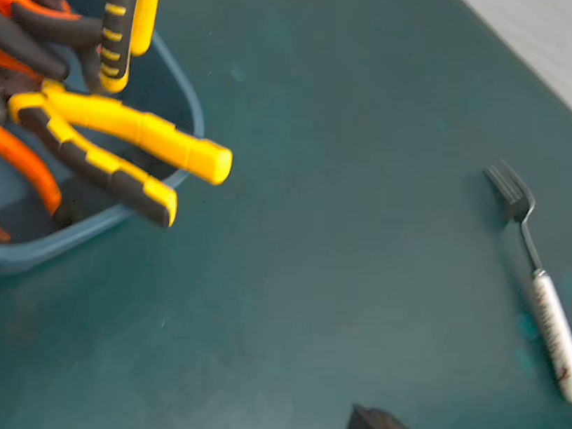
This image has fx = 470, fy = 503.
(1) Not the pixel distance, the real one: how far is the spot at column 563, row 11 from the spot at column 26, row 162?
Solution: about 63.1 centimetres
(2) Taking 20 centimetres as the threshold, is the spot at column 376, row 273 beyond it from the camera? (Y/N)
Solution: Y
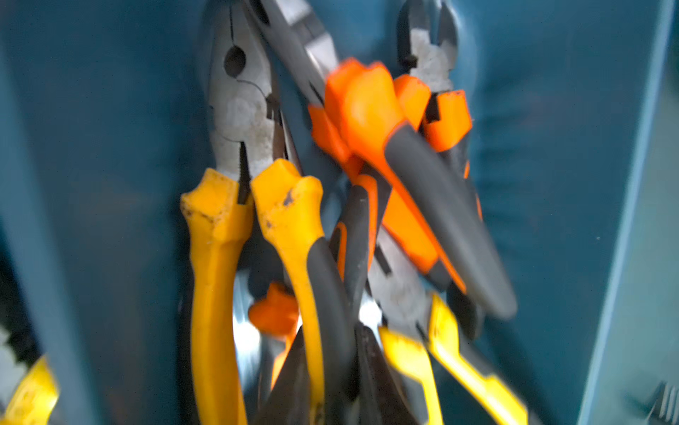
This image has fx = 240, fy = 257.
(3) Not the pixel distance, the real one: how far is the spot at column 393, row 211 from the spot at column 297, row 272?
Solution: about 4.6 centimetres
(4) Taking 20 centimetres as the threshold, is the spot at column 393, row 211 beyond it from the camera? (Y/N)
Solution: N
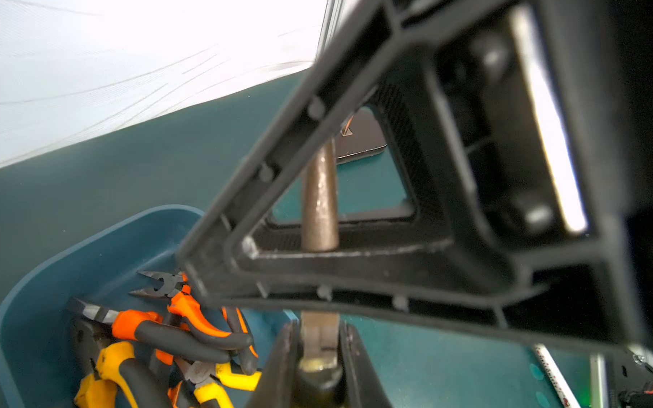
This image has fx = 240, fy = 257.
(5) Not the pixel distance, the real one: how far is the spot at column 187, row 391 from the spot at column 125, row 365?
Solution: about 5.2 centimetres
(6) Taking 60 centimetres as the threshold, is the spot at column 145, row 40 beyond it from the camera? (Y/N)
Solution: N
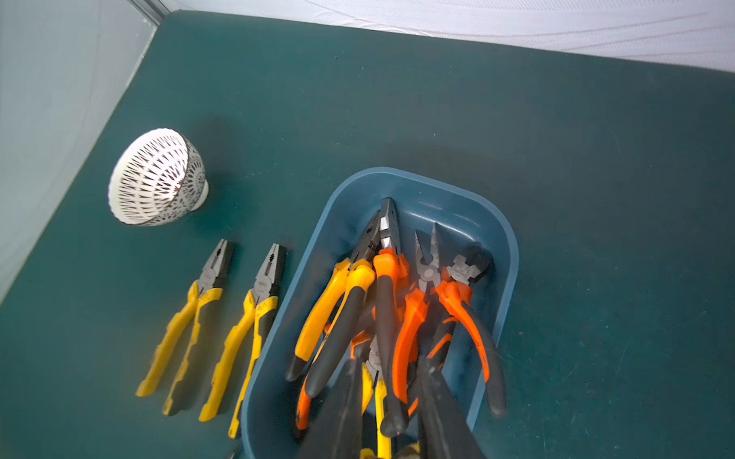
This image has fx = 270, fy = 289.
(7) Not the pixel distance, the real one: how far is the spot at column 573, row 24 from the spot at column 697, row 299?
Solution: about 28.0 centimetres
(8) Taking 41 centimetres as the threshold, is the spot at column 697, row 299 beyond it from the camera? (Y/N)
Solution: N
